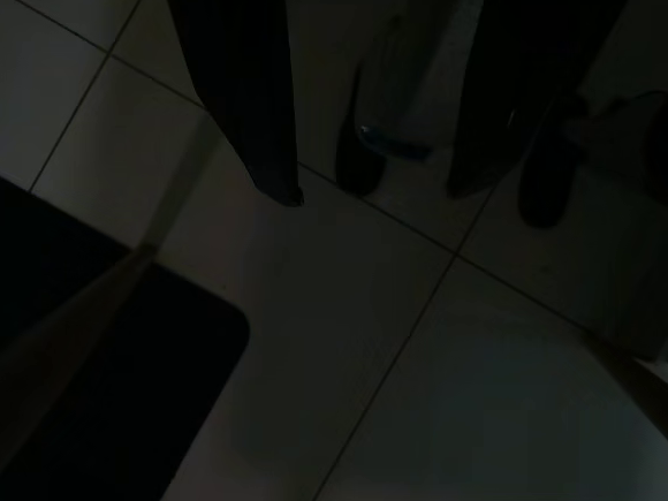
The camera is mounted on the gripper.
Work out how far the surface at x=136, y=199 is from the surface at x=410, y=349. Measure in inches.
Estimated: 18.4 in.

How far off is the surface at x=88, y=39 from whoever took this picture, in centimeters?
Close to 68.0 cm.

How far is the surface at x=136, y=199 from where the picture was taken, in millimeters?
Roughly 683 mm.

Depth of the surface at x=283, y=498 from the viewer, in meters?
Roughly 0.719 m from the viewpoint.

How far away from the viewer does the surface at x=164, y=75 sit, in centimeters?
About 67.8 cm from the camera.

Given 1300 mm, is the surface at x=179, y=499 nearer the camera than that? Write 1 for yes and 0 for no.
1

